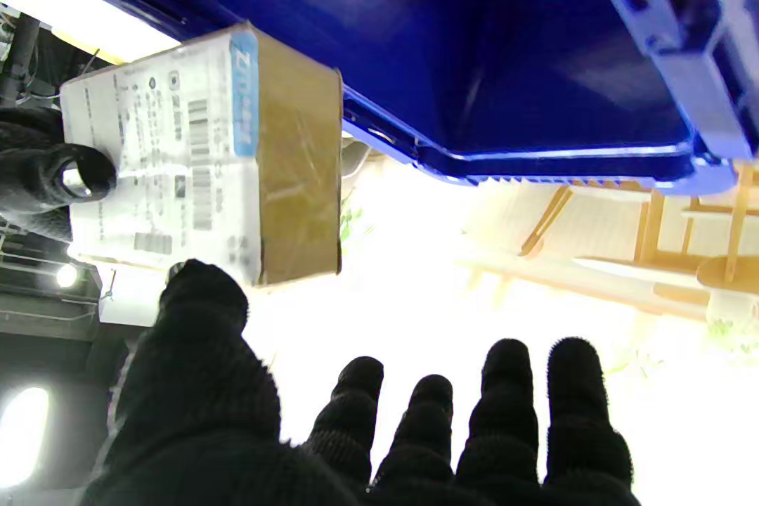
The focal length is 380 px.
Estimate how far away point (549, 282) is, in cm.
61.1
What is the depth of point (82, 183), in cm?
14.3
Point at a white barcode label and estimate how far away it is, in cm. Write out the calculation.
Position in the image: (198, 106)
Endpoints: (197, 100), (203, 230)
Apparent span = √((203 - 197)² + (230 - 100)²) = 130 px
Actual span ≈ 4.3 cm
Distance = focal length · actual span / apparent span = 380 · 4.3 / 130 = 12.6 cm
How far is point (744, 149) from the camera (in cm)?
13.3
